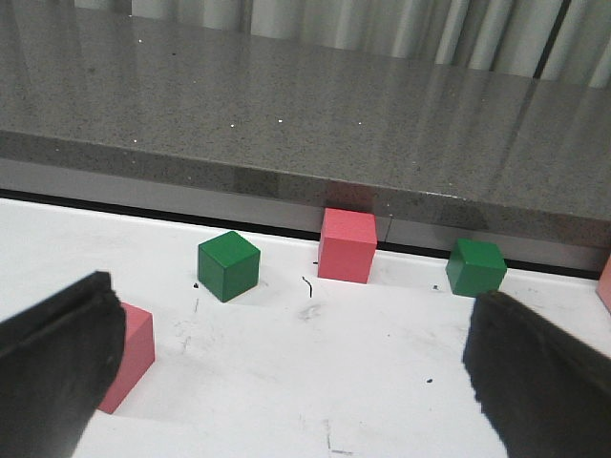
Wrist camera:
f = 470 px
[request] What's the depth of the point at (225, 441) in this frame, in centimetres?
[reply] 36.7 centimetres.
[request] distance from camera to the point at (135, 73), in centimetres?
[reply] Approximately 74.9 centimetres.
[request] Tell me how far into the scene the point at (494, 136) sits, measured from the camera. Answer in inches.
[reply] About 29.1 inches from the camera.
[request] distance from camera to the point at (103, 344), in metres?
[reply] Somewhere near 0.088 metres.
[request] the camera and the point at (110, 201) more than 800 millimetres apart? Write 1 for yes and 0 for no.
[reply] 0
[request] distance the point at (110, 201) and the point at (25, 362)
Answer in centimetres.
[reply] They're about 56.8 centimetres apart.
